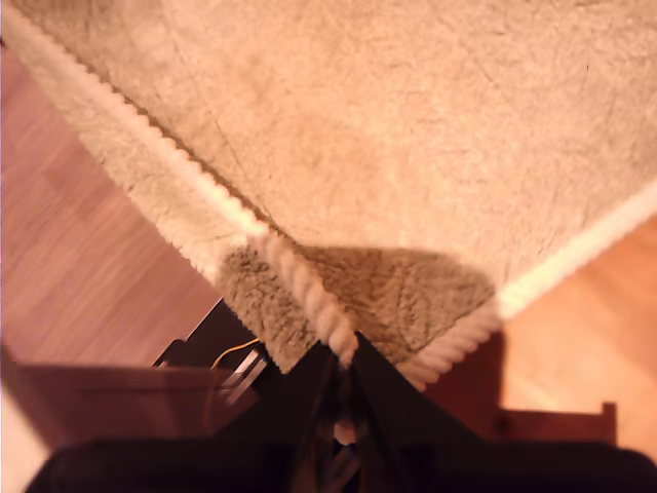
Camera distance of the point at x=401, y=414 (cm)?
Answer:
Around 8.6 cm.
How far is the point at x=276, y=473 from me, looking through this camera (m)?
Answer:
The camera is 0.063 m from the point at x=276, y=473.
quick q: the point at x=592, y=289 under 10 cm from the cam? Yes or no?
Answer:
No.
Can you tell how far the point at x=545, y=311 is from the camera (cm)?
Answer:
Maybe 19.6 cm.
